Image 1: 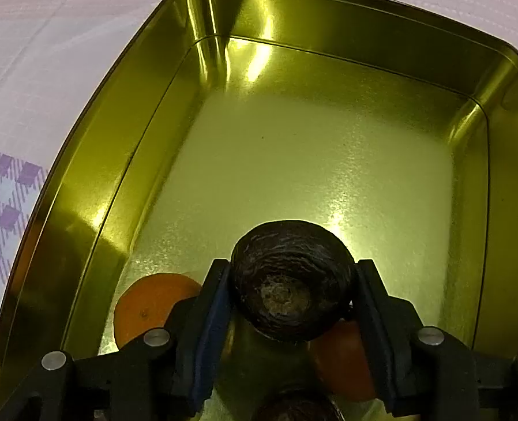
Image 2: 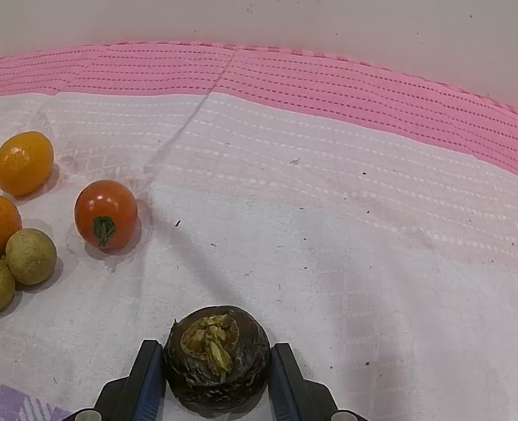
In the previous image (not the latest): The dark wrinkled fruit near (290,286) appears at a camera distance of 107 mm.
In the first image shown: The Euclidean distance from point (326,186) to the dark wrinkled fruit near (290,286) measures 63 mm.
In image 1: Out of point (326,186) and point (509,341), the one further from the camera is point (326,186).
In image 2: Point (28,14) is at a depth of 357 mm.
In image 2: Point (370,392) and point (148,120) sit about 220 mm from each other.
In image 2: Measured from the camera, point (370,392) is 116 mm away.
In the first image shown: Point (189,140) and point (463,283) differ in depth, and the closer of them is point (463,283).
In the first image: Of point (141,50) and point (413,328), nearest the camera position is point (413,328).
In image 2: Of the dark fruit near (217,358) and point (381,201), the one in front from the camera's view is the dark fruit near (217,358).
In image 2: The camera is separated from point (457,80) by 374 mm.
